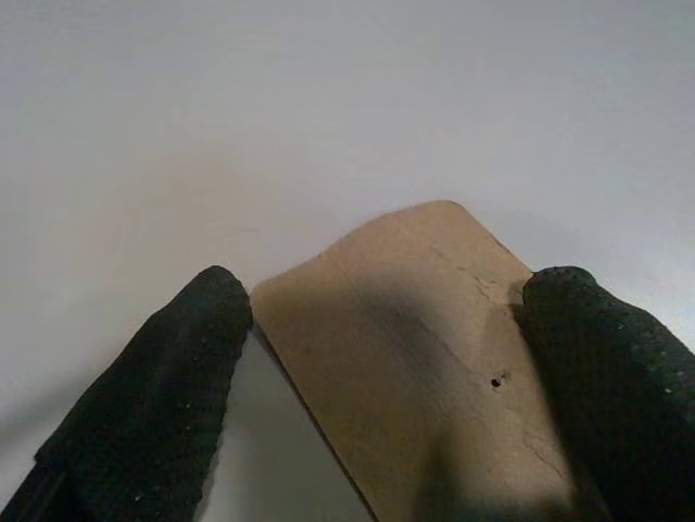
I'd like to know how much farther point (416, 278) is than point (660, 356) from where the camera is. Report lengths in cm. Round it.
Answer:
4 cm
is the camera less than 6 cm away from the cardboard seen at (418, 370)
Reply YES or NO.
Answer:
NO
how far is it point (139, 287) to the cardboard seen at (418, 370)
Report lengths in cm. Round it.
Answer:
7 cm
